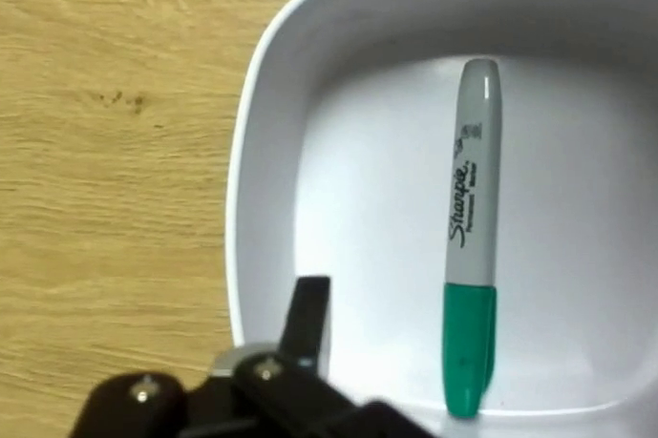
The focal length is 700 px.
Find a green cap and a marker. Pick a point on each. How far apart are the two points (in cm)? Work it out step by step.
Green cap: at (467, 299), depth ≈ 29.0 cm
Marker: at (479, 108), depth ≈ 28.5 cm
Offset across the image ≈ 7.8 cm
Depth offset = 29.0 − 28.5 = 0.5 cm
Distance = √(offset across the image² + depth offset²) = √(7.8² + 0.5²) = 7.8 cm
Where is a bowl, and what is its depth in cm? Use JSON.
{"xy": [646, 154], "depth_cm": 27.7}
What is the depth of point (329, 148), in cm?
29.8
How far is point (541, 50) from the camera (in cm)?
27.7
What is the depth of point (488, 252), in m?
0.290
